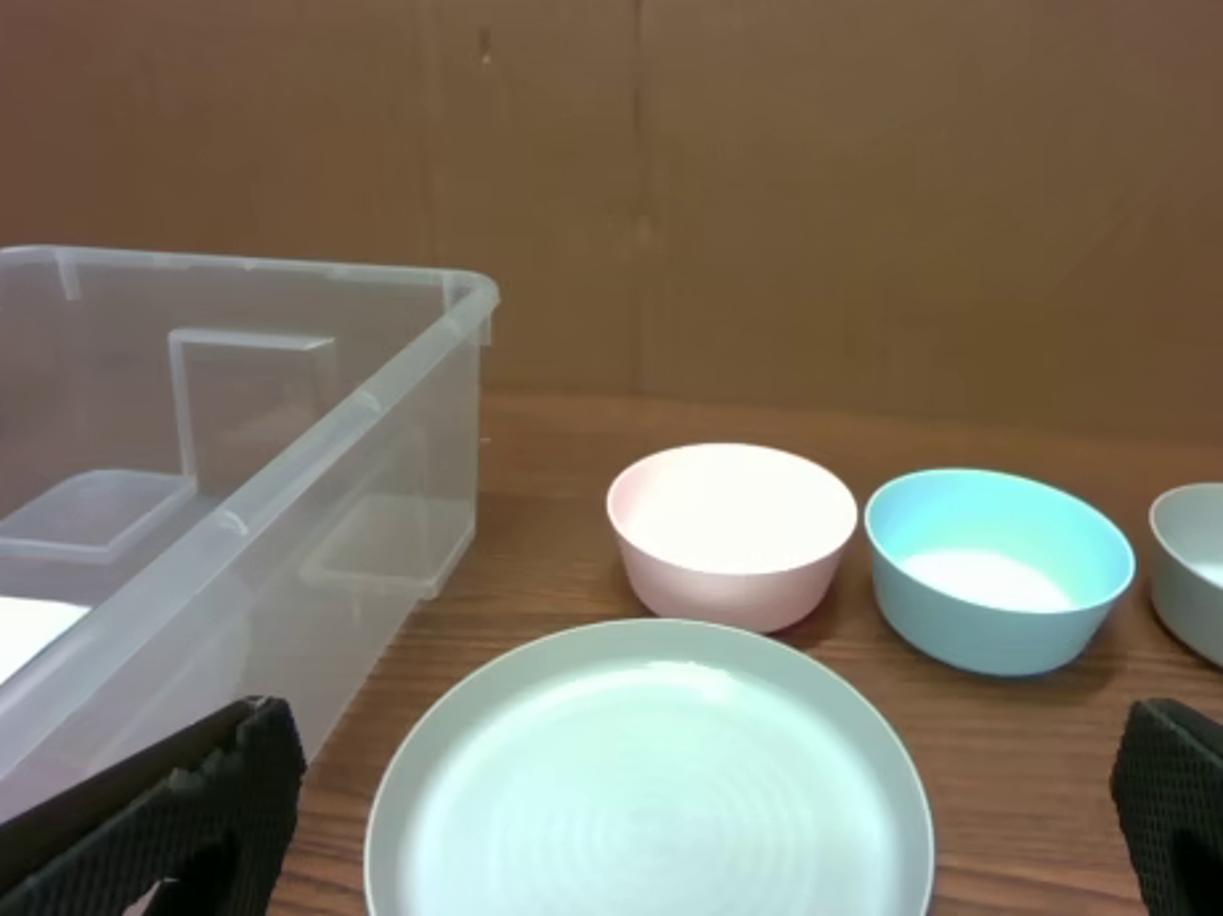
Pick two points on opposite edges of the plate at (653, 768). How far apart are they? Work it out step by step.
Actual size ≈ 18.9 cm
Edge pixels: (388, 767), (913, 767)
Size in the image = 913 - 388 = 525 px
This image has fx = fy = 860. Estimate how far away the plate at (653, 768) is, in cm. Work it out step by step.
Distance = focal length * actual size / size in the image = 860 * 18.9 / 525 = 31.0 cm
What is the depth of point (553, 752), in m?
0.332
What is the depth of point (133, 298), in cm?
44.7
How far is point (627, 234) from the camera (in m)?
0.593
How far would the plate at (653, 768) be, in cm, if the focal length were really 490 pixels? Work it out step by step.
Distance = focal length * actual size / size in the image = 490 * 18.9 / 525 = 17.6 cm
